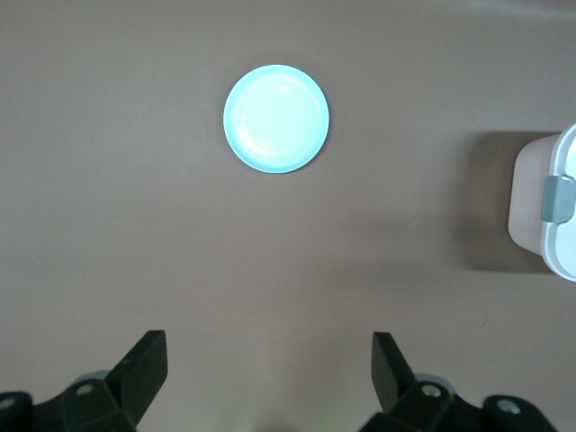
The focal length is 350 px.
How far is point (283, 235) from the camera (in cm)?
65.6
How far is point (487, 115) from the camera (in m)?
0.616
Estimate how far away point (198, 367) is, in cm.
69.7
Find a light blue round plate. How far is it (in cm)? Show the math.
Location: (276, 117)
Edges: (238, 81), (314, 156)
Span in the image = sqrt((314 - 238)^2 + (156 - 81)^2) = 107 px
Real span ≈ 18.5 cm
Depth = focal length * real span / span in the image = 350 * 18.5 / 107 = 60.5 cm
